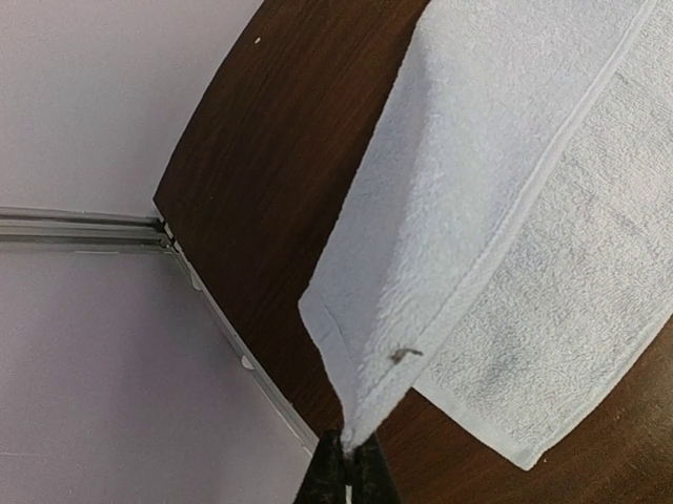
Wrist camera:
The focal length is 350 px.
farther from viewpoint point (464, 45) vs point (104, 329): point (104, 329)
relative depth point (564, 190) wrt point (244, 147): -11.6cm
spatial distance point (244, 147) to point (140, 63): 13.3cm
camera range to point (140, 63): 24.5cm
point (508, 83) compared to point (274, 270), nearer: point (508, 83)
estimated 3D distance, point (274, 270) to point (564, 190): 19.6cm
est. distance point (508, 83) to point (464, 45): 3.7cm
